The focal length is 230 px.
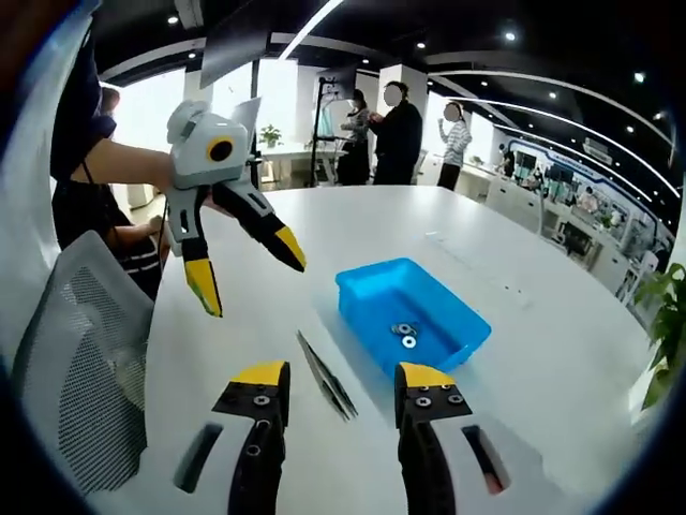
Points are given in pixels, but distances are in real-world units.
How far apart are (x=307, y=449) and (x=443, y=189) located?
1205mm

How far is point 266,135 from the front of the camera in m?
2.678

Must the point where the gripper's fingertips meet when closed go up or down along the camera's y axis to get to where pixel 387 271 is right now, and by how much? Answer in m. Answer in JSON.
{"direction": "up", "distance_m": 0.049}

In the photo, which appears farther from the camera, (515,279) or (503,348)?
(515,279)

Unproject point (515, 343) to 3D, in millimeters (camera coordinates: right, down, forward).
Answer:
(254, 120, 250)

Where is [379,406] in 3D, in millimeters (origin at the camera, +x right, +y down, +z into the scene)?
(35, 140, 188)

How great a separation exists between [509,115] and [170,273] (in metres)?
7.005

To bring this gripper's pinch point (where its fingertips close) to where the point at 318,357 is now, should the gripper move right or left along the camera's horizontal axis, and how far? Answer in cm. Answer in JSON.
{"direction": "left", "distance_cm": 3.1}

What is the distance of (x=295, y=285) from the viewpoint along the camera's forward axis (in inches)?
13.13

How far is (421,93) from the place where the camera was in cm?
333.4

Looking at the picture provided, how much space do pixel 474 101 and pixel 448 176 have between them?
4.149 meters

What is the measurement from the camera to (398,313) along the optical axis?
299 millimetres

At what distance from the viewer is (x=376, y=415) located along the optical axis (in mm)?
179

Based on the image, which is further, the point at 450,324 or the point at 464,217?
the point at 464,217

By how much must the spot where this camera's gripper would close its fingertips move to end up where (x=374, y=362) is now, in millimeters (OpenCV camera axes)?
(30, 49, 109)

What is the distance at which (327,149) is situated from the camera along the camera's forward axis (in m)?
2.149

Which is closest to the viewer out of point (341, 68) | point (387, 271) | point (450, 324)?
point (450, 324)

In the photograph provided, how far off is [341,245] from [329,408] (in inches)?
12.57

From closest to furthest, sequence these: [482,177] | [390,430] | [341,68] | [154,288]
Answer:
[390,430]
[154,288]
[341,68]
[482,177]

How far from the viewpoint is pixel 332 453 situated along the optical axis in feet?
0.474

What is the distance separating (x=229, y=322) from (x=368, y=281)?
19.2cm

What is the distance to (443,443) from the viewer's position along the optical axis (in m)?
0.045

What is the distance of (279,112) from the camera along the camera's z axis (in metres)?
3.428

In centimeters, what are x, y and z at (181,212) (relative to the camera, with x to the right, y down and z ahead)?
(-15.1, -4.6, 16.9)

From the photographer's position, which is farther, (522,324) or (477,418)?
(522,324)

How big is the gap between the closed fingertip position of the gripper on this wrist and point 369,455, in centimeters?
10.9

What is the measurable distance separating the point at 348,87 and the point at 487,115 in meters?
5.402
